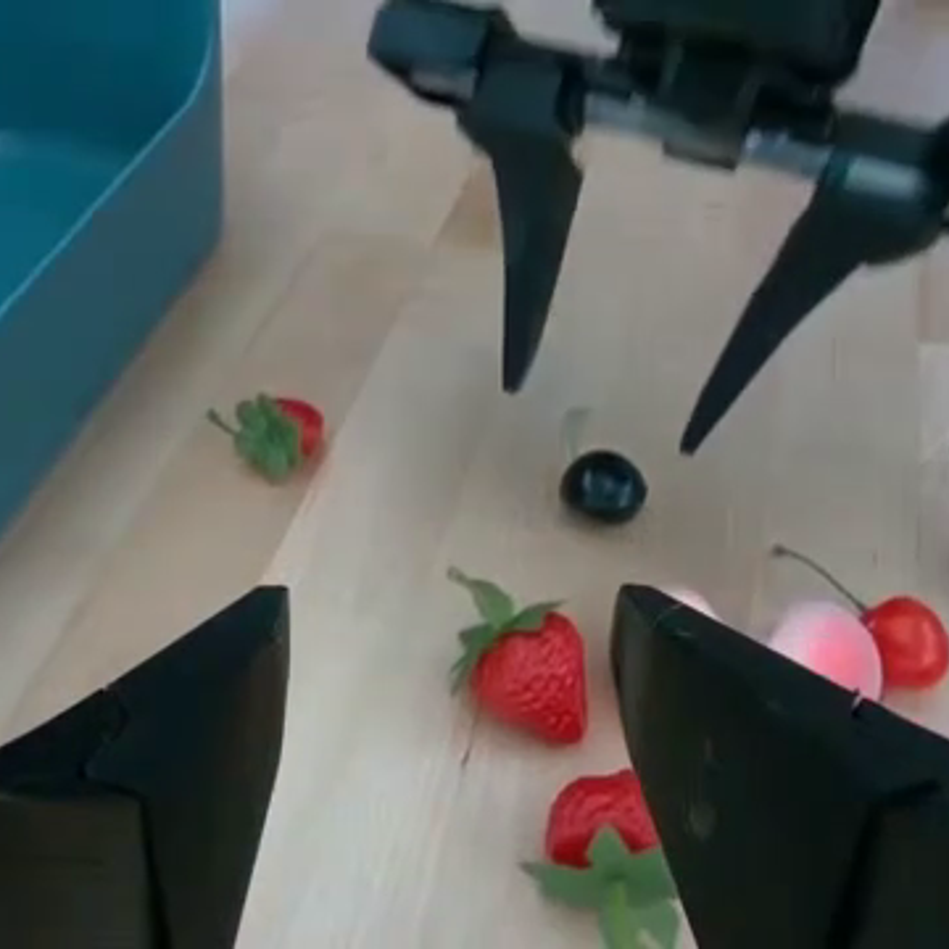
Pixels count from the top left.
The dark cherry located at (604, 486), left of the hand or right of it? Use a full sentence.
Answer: Measured against the claw, the dark cherry located at (604, 486) lies right.
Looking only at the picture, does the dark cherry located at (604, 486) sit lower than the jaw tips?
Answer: No.
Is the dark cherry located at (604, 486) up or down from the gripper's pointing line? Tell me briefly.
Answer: Go down.
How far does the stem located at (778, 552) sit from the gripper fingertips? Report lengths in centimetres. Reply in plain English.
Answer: Straight-line range from the fingertips to the stem located at (778, 552): 19.2 cm.
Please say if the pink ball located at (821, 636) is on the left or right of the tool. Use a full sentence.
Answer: From the hand's current position, the pink ball located at (821, 636) is to the right.
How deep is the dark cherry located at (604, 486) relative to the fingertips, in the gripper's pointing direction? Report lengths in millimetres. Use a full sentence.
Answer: Projected onto the approach axis, the distance from the fingertips to the dark cherry located at (604, 486) comes to 144 mm.
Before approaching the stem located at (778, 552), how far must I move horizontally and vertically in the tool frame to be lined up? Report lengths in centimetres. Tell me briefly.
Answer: It's 11.5 cm right and 5.5 cm down.
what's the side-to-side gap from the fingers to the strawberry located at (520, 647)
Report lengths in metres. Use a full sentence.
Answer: The arm's lateral step to align the jaws with the strawberry located at (520, 647) is 0.027 m right.
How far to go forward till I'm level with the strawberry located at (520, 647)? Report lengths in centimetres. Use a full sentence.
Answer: The remaining forward travel before the fingers are even with the strawberry located at (520, 647) is 9.3 cm.
